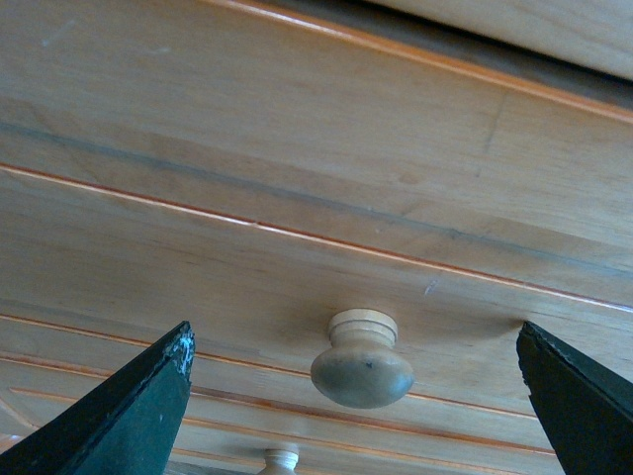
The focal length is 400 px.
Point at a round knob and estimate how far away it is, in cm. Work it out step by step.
Location: (359, 373)
Edges: (349, 405), (386, 316)
Size in the image = sqrt((386 - 349)^2 + (405 - 316)^2) = 96 px
Physical size ≈ 2.4 cm
Distance from the camera = focal length * physical size / size in the image = 400 * 2.4 / 96 = 10.0 cm
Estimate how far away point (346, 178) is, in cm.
7.1
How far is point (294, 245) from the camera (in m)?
0.086
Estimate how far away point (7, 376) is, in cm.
16.8
